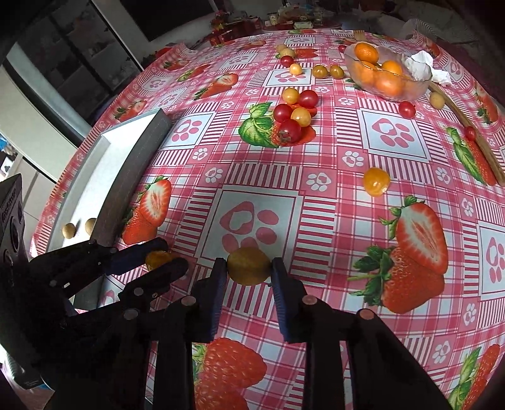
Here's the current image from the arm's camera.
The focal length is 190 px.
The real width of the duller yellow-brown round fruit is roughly 1 inch.
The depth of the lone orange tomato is 5 inches.
